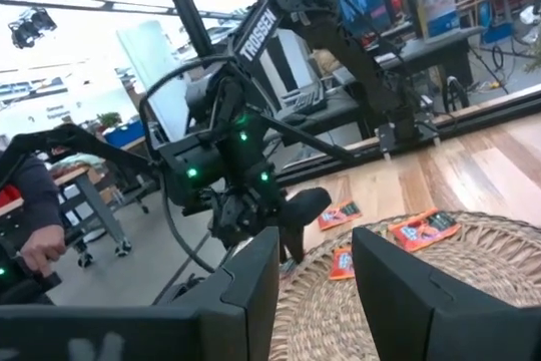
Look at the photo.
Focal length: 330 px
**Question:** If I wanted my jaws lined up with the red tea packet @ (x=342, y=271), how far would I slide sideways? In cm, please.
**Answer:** 6.3 to the right

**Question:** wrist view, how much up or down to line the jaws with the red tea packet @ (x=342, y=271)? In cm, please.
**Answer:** 20.0 down

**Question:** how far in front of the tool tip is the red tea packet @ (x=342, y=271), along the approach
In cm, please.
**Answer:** 26.0

